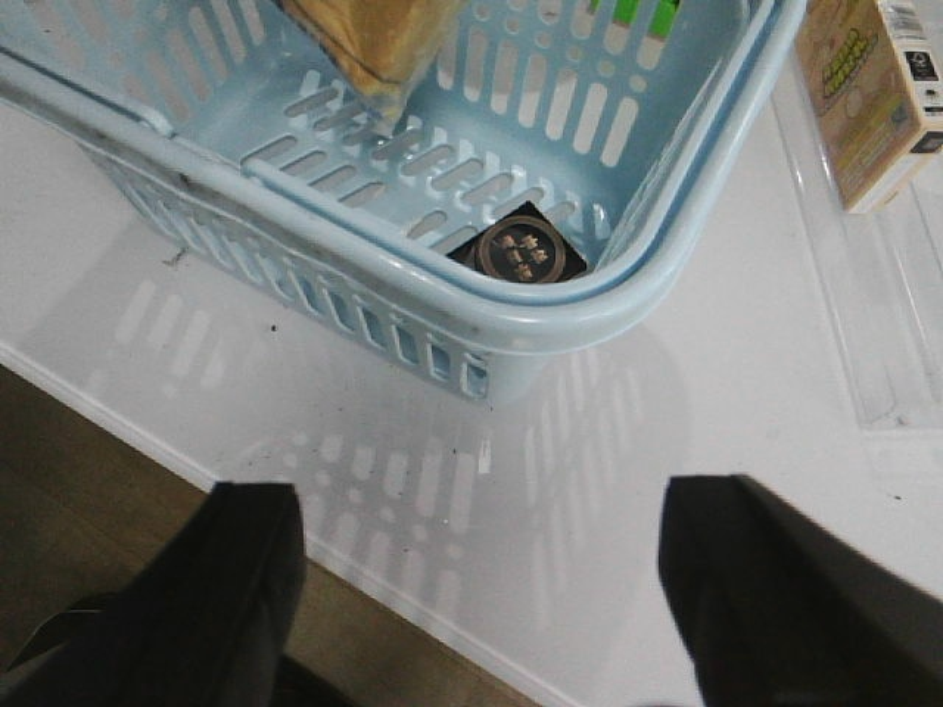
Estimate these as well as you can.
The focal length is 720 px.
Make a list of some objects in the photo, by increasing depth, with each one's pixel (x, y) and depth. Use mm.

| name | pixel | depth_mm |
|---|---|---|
| brown plastic package | [383, 49] | 295 |
| small cardboard box | [873, 75] | 428 |
| light blue plastic basket | [223, 124] | 461 |

